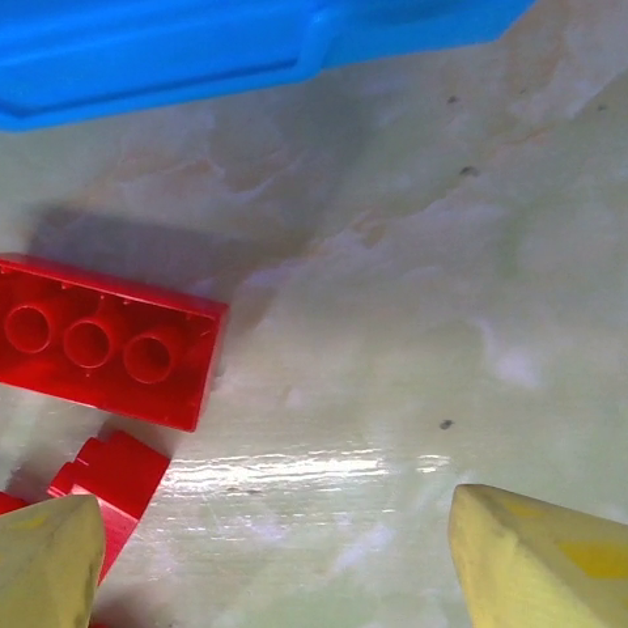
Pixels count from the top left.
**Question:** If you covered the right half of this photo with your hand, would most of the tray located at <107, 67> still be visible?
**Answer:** Yes

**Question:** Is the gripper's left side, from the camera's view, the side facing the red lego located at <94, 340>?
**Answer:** Yes

